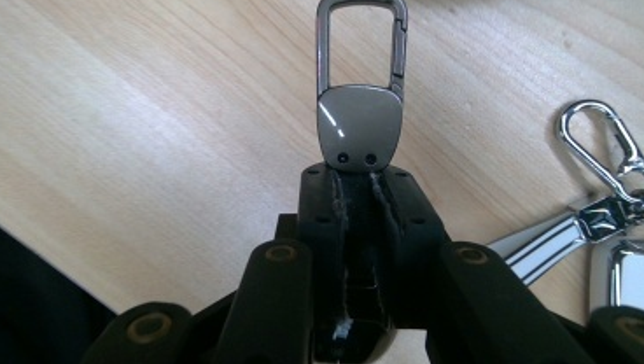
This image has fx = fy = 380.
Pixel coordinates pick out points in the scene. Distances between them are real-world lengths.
[INFO] the point at 37,126 to the point at 489,160 straight line: 0.197 metres
[INFO] the point at 37,126 distance from lens: 0.168 metres
[INFO] the point at 489,160 range from camera: 0.158 metres
[INFO] camera-to-point at 223,244 distance: 0.170 metres
[INFO] the point at 476,153 z distance from camera: 0.158 metres
[INFO] the point at 123,224 camera distance: 0.171 metres
[INFO] the point at 604,28 camera distance: 0.148 metres
